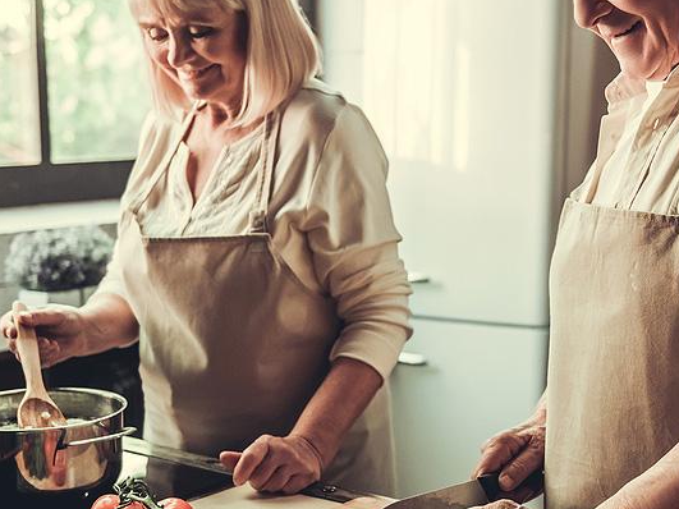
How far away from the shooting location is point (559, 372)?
1.41 meters

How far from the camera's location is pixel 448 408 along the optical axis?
10.4ft

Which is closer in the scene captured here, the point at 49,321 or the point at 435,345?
the point at 49,321

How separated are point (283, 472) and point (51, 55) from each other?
2.03m

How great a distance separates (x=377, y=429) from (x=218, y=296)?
0.36 metres

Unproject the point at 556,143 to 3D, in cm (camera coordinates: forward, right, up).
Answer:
(299, 55, 28)

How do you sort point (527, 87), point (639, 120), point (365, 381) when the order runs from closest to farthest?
point (639, 120) < point (365, 381) < point (527, 87)

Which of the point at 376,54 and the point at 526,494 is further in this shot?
the point at 376,54

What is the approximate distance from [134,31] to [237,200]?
1820 mm

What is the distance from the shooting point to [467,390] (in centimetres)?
314

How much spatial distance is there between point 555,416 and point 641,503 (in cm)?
30

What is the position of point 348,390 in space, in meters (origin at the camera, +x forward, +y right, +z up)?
(1.71, 0.01, -0.20)

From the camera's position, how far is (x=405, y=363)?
10.7ft

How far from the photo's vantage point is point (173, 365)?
1833mm

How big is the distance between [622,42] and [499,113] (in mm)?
1668

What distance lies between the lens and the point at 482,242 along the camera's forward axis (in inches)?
122

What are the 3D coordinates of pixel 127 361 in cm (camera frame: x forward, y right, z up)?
(276, -49, -25)

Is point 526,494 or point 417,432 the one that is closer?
point 526,494

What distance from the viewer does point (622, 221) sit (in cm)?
131

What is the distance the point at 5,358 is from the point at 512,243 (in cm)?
128

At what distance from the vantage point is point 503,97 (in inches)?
119

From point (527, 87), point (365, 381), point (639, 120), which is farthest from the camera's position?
point (527, 87)

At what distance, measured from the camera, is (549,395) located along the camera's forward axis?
145 centimetres
